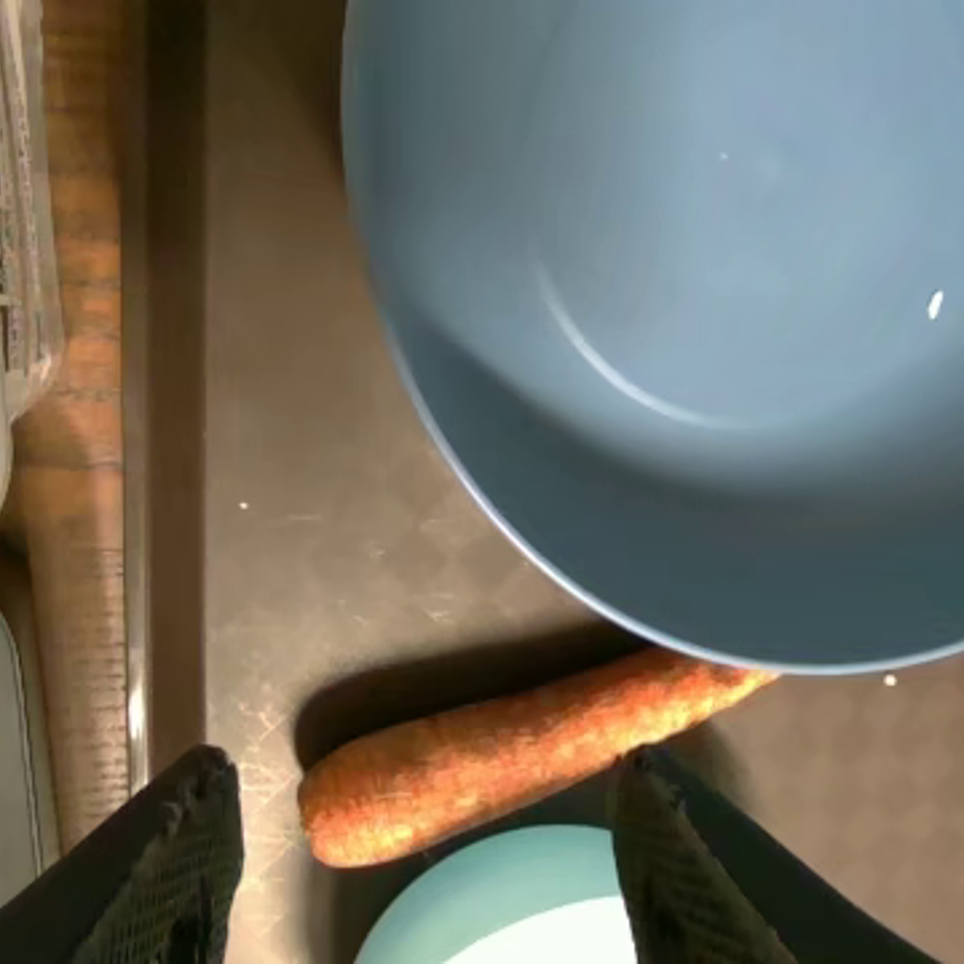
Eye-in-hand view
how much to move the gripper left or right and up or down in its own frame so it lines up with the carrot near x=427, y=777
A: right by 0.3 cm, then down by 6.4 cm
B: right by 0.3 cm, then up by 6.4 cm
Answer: A
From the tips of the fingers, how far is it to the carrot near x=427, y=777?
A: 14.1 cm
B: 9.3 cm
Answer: B
